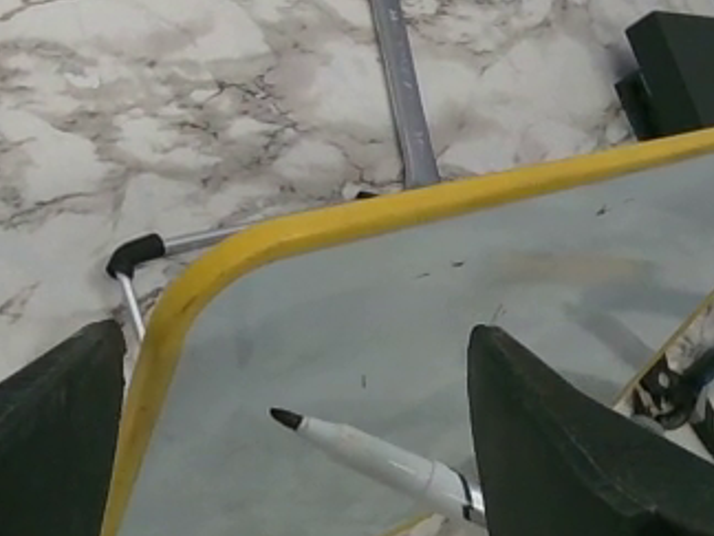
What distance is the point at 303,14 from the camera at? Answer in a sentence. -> The point at 303,14 has a depth from the camera of 0.467 metres.
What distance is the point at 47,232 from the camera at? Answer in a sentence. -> The point at 47,232 has a depth from the camera of 0.344 metres.
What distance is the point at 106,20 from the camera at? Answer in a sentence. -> The point at 106,20 has a depth from the camera of 0.394 metres.
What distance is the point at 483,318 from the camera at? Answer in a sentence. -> The point at 483,318 has a depth from the camera of 0.235 metres.
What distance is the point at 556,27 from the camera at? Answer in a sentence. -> The point at 556,27 has a depth from the camera of 0.599 metres.
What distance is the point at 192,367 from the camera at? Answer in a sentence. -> The point at 192,367 has a depth from the camera of 0.162 metres.
